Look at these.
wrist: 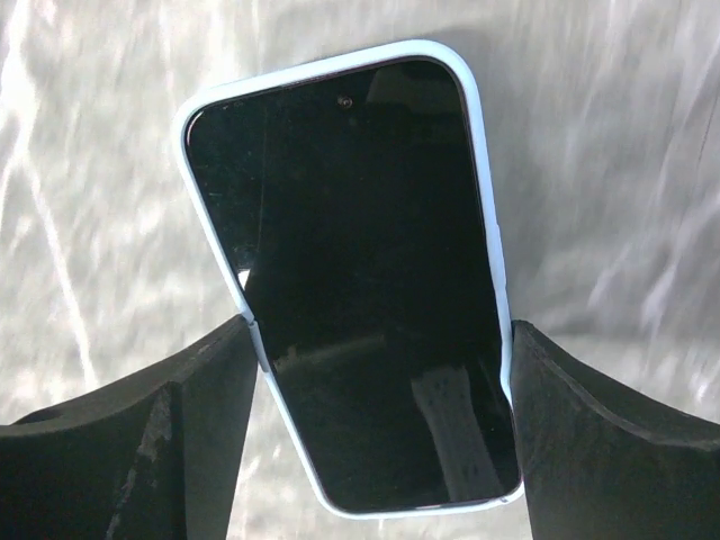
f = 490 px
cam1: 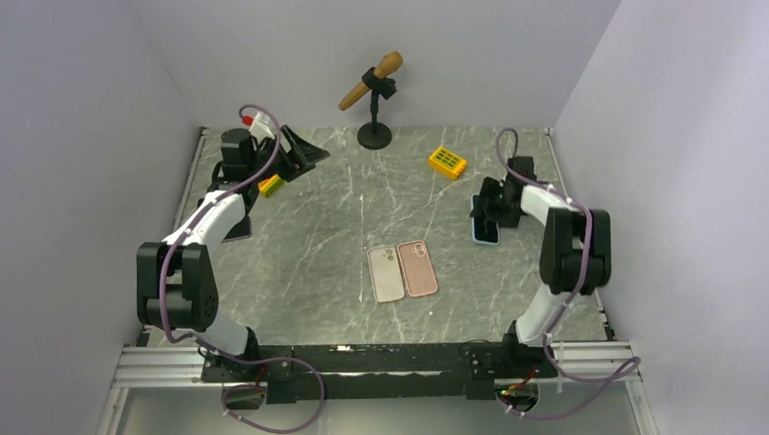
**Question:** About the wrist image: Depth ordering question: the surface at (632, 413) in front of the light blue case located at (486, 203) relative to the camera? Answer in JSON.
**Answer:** {"estimate": true}

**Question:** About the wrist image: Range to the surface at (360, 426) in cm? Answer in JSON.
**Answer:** {"estimate_cm": 15.5}

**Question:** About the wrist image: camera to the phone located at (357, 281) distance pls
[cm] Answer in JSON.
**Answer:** {"estimate_cm": 13.3}

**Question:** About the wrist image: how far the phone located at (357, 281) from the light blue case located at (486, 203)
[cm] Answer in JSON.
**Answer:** {"estimate_cm": 4.0}

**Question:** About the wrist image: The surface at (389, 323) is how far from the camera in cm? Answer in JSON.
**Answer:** {"estimate_cm": 13.7}

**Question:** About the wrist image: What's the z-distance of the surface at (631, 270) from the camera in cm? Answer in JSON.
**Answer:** {"estimate_cm": 13.1}

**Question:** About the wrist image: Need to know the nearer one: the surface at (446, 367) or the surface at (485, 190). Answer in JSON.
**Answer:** {"estimate": "surface at (485, 190)"}

